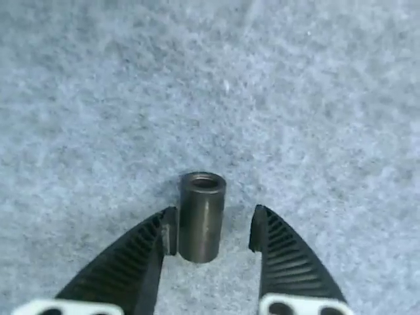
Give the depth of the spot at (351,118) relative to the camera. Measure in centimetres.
Around 11.6 cm.
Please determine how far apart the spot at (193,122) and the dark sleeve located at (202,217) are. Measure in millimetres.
The distance is about 35 mm.
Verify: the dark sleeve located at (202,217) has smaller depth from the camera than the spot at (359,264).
Yes.
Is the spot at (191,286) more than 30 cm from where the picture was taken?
No.
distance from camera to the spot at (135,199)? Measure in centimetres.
Depth: 12.4 cm.
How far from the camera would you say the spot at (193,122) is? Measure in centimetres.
About 11.3 cm.
